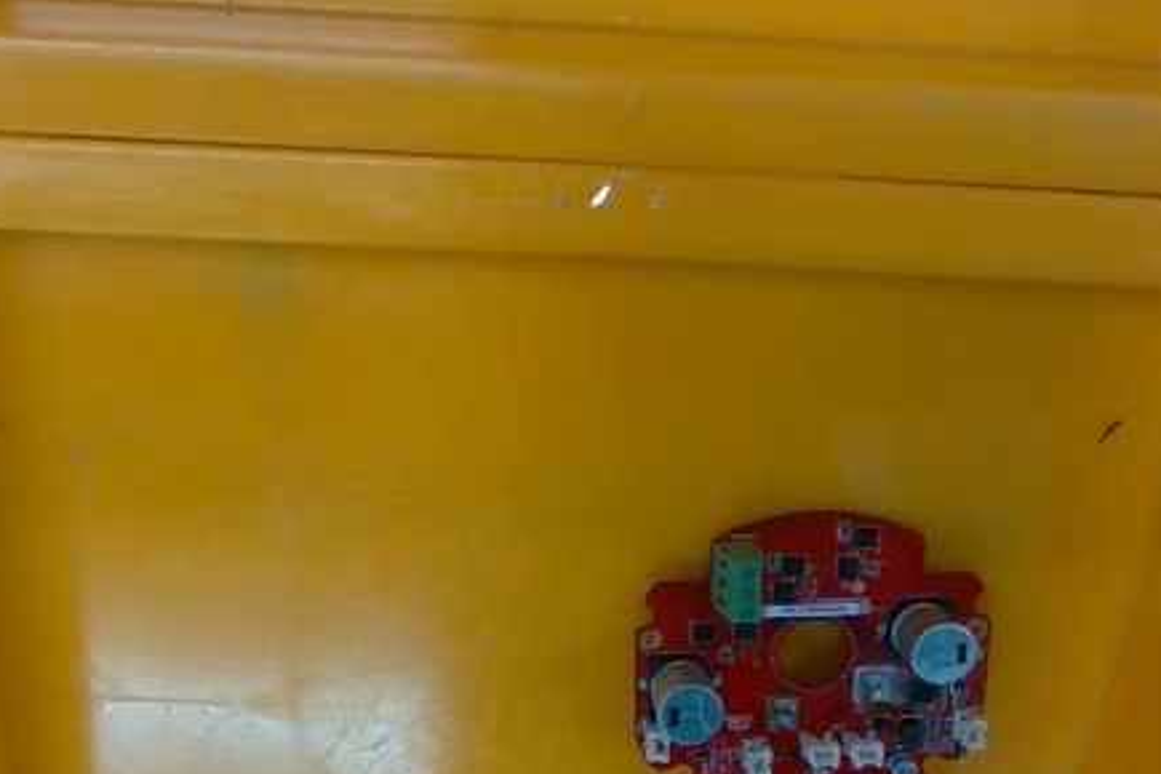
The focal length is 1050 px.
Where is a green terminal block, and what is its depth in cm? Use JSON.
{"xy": [737, 575], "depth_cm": 25.3}
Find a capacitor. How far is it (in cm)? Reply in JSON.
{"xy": [927, 639], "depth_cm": 25.0}
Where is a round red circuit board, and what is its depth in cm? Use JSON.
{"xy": [794, 681], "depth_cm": 27.2}
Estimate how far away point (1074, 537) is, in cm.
26.4
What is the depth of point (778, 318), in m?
0.24
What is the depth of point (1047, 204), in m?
0.17
